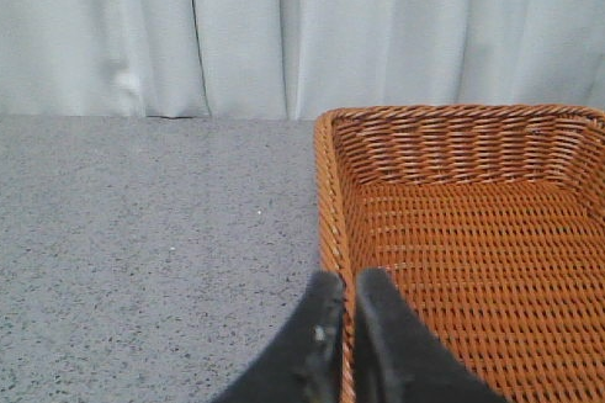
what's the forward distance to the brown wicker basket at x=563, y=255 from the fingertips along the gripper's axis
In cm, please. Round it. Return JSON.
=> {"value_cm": 26}
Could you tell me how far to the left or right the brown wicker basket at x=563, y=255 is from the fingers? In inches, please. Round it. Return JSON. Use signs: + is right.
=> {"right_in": 6}
